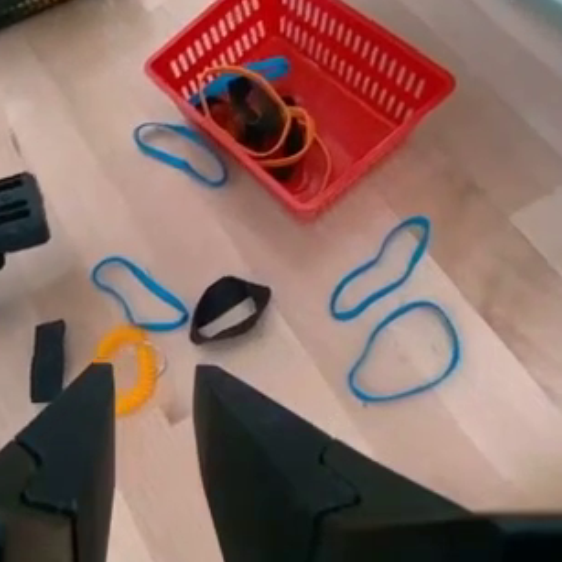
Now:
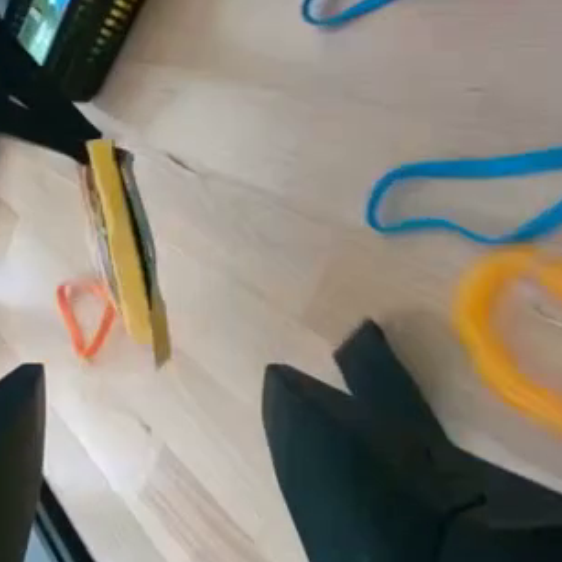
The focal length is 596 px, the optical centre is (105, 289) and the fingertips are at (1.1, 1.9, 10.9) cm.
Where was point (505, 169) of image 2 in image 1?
[159, 292]
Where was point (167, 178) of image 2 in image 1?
[2, 148]
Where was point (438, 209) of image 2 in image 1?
[124, 291]
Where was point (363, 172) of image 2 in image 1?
[109, 246]
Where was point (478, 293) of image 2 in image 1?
[114, 339]
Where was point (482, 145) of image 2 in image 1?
[160, 273]
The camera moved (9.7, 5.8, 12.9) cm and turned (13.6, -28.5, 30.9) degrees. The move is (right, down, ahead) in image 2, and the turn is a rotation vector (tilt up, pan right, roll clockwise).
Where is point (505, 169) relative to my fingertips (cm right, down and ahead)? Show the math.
Match in image 1: (159, 292)
Lens distortion: small
Corrected for the turn = (159, 292) rotated by (-13.6, 28.5, -30.9) degrees = (527, 319)
Shift in y = 319 − 169 = 150 px
Pixels from centre = 319 − 289 = 30 px
Depth = (focal length × move down − pixels from centre × move ahead) ÷ shift = (596 × 5.8 − 30 × 12.9) ÷ 150 = (3456.8 − 387) ÷ 150 = 3069.8 ÷ 150 = 20.5 cm
Right of the camera ≈ 13.9 cm
Down from the camera ≈ -4.2 cm
Offset = (right, down, depth) − fingertips = (13.9, -4.2, 20.5) − (1.1, 1.9, 10.9) = (12.8, -6.1, 9.6) cm
If I closed now, would that point be between the fingertips? no
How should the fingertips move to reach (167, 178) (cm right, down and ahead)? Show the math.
Match in image 1: (2, 148)
Lens distortion: small
Corrected for the turn = (2, 148) rotated by (-13.6, 28.5, -30.9) degrees = (271, 279)
Shift in x = 271 − 167 = 104 px
Pixels from centre = 271 − 105 = 166 px
Depth = (focal length × move right − pixels from centre × move ahead) ÷ shift = (596 × 9.7 − 166 × 12.9) ÷ 104 = (5781.2 − 2141.4) ÷ 104 = 3639.8 ÷ 104 = 35.0 cm
Right of the camera = (x − centre x) × depth ÷ focal length = (167 − 105) × 35.0 ÷ 596 = 3.6 cm
Down from the camera = (y − centre y) × depth ÷ focal length = (178 − 289) × 35.0 ÷ 596 = -6.5 cm
Offset = (right, down, depth) − fingertips = (3.6, -6.5, 35.0) − (1.1, 1.9, 10.9) = (2.5, -8.4, 24.1) cm
If I closed now, would that point be between the fingertips? no
